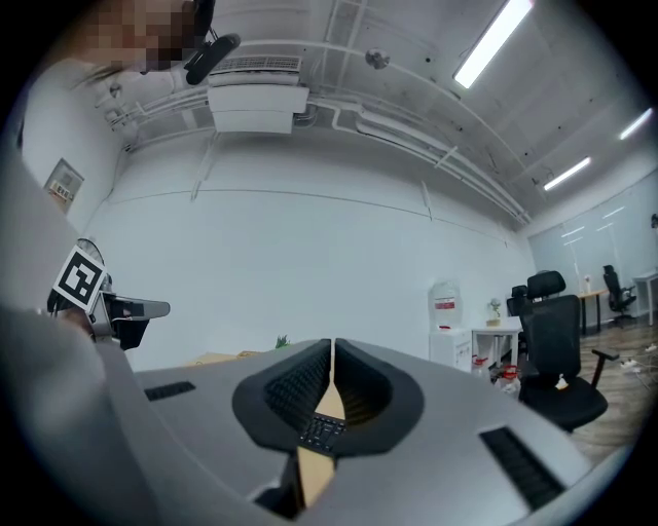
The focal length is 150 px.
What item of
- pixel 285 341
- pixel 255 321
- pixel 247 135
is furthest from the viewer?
pixel 247 135

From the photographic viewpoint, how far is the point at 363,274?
1292mm

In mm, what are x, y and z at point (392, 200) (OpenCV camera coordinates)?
(693, -724, 1595)

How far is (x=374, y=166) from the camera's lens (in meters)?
1.699

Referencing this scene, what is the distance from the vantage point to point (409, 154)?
77.73 inches

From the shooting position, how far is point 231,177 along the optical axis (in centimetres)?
127.5

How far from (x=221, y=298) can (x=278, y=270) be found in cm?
48.0

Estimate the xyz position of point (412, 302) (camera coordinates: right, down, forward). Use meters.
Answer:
(0.768, 0.343, 1.328)

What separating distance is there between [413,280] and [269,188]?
5.330 ft

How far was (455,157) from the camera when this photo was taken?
1.340 meters

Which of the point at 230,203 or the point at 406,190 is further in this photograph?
the point at 406,190

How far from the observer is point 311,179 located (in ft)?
4.729

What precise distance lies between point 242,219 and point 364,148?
1780 mm

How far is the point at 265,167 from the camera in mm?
1375

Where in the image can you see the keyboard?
[323,430]

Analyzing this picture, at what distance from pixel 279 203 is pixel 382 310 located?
1.297 m

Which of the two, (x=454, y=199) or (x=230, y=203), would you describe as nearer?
(x=230, y=203)

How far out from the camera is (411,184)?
1766mm
